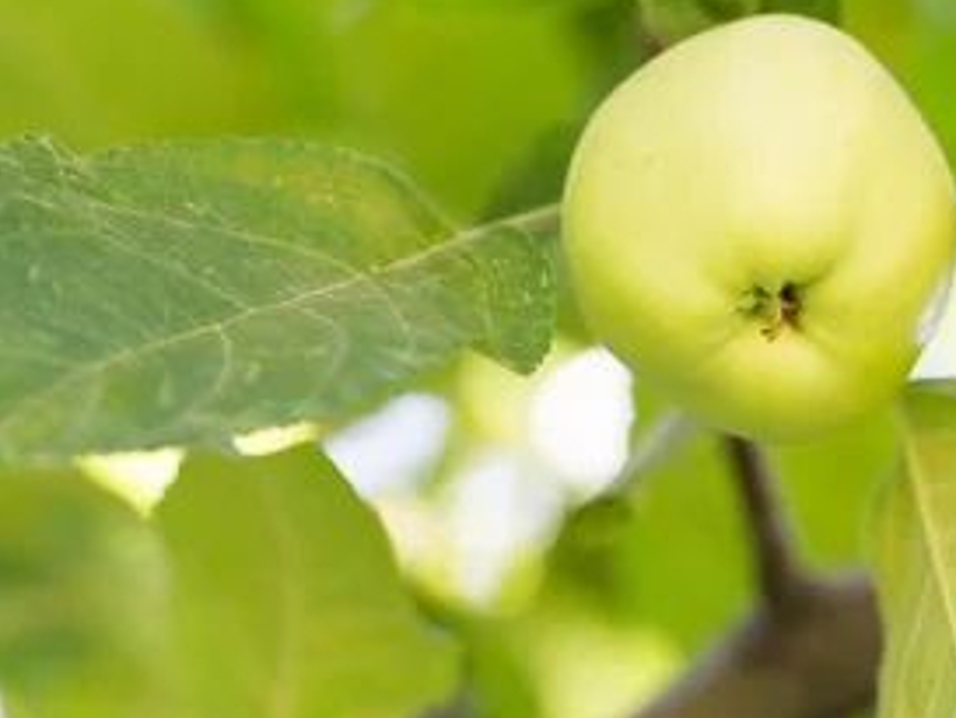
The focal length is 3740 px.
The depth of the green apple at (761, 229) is 0.526 m.
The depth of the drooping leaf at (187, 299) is 0.491 m.
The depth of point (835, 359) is 0.547 m.
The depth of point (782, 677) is 0.686 m.
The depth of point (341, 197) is 0.534 m.
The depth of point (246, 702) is 0.698 m.
